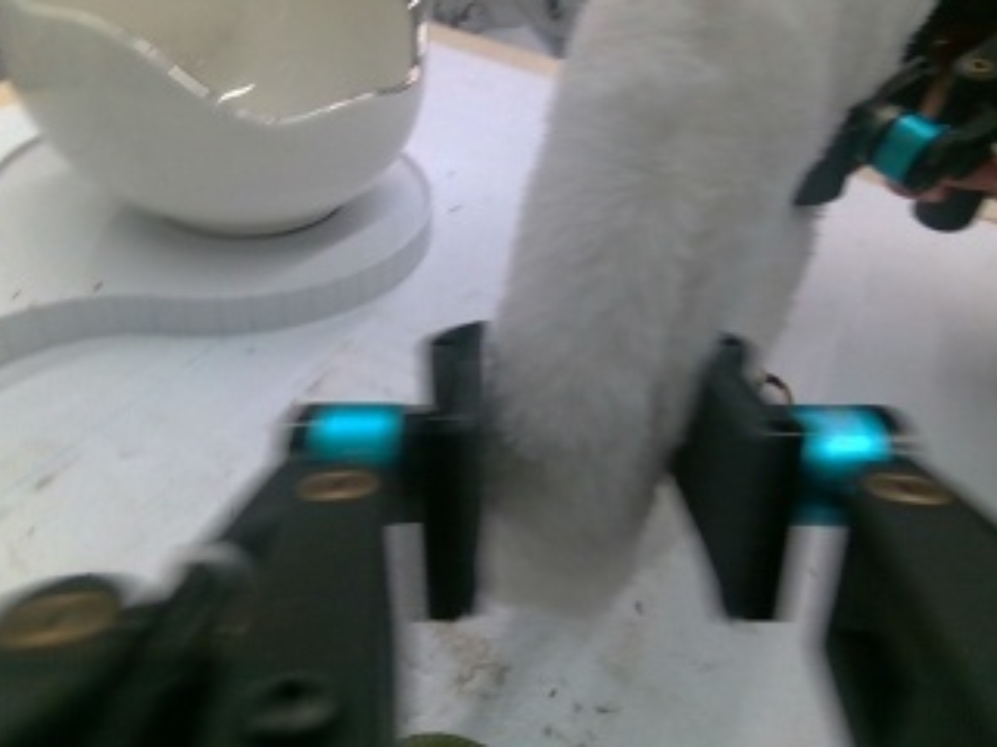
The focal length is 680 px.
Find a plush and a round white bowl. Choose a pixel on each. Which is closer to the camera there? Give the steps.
Plush: pixel (711, 85), depth ≈ 8.9 cm
Round white bowl: pixel (228, 110), depth ≈ 19.3 cm
Comparison: 8.9 < 19.3
Answer: plush
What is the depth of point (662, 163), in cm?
9.1
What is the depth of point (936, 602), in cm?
5.6
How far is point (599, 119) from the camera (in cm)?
9.1
